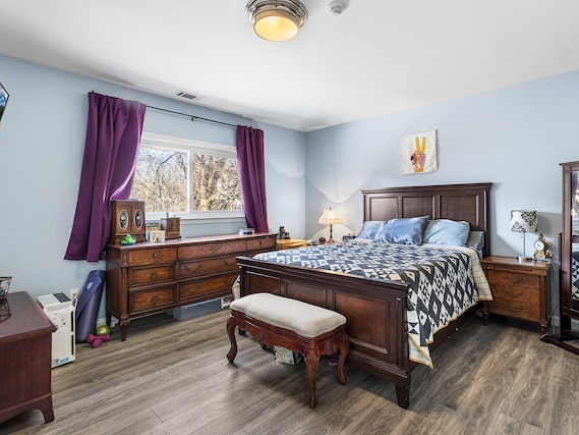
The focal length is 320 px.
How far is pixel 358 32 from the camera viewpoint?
91.3 inches

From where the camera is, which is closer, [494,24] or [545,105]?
[494,24]

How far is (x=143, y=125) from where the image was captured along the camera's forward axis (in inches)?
142

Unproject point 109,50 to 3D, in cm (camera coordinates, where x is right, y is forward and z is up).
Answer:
(-147, 265, 137)

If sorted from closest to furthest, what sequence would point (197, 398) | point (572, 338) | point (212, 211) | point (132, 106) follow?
point (197, 398) < point (572, 338) < point (132, 106) < point (212, 211)

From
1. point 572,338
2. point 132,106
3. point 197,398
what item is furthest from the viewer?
point 132,106

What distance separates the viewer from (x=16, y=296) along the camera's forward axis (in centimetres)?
252

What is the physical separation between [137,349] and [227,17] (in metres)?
2.76

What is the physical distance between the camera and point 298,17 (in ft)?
6.75

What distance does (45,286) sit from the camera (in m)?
3.00

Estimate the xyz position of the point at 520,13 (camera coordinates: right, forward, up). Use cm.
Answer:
(155, 206, 137)

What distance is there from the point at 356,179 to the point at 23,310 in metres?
3.98

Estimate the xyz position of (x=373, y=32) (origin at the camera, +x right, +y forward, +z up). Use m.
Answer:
(0.63, 2.32, 1.37)

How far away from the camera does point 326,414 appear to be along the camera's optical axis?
185 centimetres

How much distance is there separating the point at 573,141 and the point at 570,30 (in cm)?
118

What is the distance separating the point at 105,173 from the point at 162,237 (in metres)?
0.83

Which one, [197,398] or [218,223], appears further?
[218,223]

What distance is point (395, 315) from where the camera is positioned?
6.44ft

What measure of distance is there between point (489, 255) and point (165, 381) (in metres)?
3.46

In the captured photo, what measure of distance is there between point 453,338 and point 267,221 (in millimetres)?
2826

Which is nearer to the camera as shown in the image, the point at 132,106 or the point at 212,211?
the point at 132,106

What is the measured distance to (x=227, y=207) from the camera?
4.46 meters

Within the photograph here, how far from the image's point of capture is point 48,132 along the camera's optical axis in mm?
3009
